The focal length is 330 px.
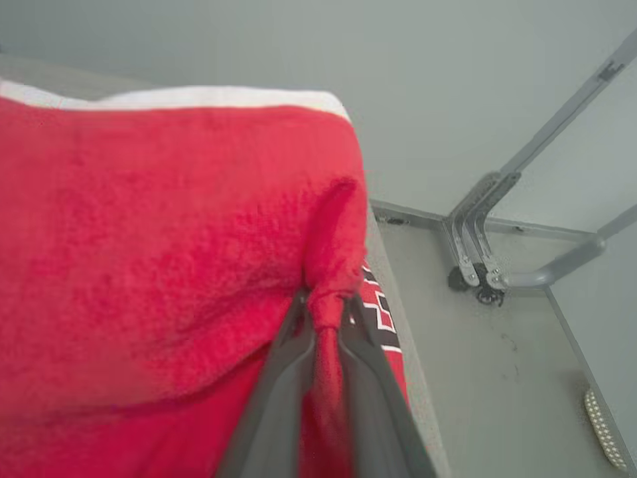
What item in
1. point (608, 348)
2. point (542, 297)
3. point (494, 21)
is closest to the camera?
point (494, 21)

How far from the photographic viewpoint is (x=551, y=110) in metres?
0.67

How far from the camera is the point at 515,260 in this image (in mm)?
933

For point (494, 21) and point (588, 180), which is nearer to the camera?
point (494, 21)

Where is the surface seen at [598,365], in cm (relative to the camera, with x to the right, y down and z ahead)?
(60.7, 27.3, 67.2)

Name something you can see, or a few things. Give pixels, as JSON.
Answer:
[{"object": "garment", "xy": [95, 233]}]

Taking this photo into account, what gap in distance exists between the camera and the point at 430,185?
80.2 cm

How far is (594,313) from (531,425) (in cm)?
28.7

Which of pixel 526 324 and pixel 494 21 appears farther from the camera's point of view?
pixel 526 324

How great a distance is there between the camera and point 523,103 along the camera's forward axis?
2.148ft

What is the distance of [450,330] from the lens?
71.5cm

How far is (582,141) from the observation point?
739 millimetres

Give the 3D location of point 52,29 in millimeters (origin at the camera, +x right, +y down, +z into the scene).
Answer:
(-396, -313, 494)

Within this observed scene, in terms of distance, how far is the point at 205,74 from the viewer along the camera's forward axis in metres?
0.57

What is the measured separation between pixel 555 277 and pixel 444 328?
0.33 metres

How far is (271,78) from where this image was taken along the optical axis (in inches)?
23.19

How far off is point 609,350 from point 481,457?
0.37m

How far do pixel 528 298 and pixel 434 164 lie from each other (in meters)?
0.47
